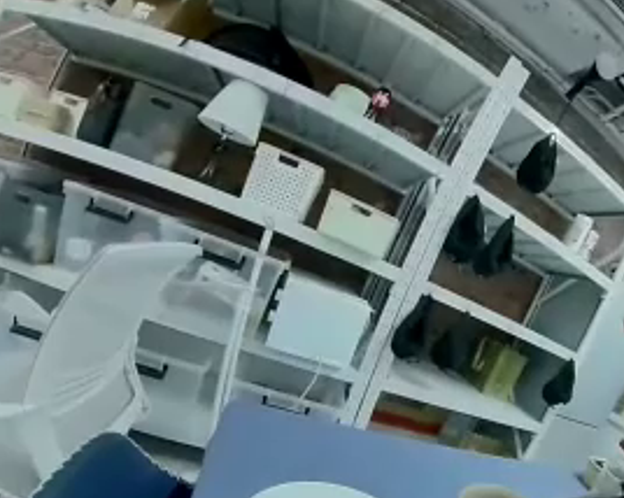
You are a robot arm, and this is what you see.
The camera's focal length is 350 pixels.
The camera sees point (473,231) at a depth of 124.3cm.
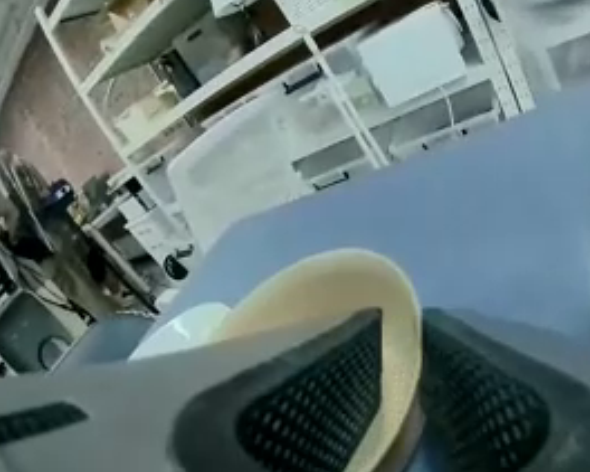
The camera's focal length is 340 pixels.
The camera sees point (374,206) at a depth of 30.8cm.
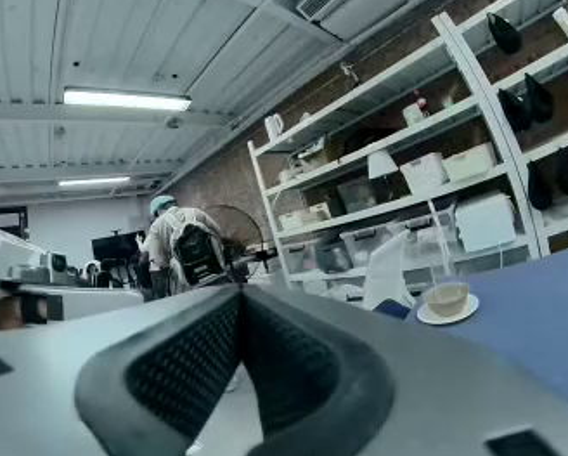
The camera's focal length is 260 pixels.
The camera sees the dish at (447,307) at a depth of 59.4cm.
